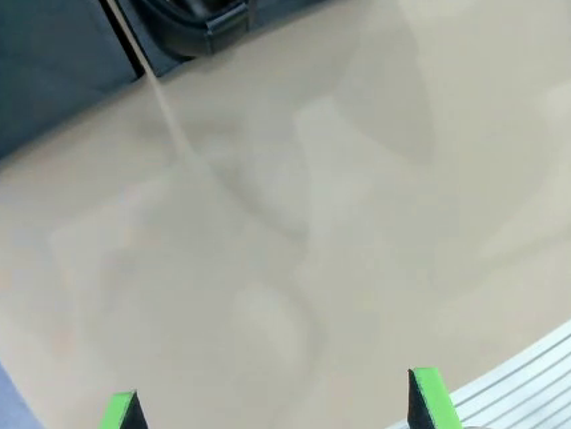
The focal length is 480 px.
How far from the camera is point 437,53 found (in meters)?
0.41

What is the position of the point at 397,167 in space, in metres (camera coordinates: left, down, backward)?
(-0.098, -0.042, -0.419)

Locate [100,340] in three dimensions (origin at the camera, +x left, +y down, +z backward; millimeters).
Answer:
(166, 111, -402)

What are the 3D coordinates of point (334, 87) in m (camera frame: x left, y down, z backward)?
(-0.042, -0.109, -0.405)

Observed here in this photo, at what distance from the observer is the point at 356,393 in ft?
1.44

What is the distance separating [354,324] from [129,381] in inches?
8.41

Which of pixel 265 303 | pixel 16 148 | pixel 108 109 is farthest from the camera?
pixel 265 303

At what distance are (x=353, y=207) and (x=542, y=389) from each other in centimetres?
47.1

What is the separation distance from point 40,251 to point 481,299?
414 mm

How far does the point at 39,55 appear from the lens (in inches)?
11.89

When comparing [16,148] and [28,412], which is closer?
[16,148]

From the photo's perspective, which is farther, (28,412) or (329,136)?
(28,412)

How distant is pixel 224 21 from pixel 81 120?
0.20 m

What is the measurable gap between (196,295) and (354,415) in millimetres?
194

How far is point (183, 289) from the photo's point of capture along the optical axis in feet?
1.34

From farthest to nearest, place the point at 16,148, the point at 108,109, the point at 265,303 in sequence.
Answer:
the point at 265,303, the point at 108,109, the point at 16,148

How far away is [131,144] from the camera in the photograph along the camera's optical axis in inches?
15.28

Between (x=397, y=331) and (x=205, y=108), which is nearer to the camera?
(x=205, y=108)

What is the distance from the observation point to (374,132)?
1.357ft

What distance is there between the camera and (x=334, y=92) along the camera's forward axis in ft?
1.33

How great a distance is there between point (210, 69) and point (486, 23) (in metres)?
0.26

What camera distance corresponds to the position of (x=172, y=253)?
40.3cm

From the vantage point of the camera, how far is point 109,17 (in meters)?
0.31
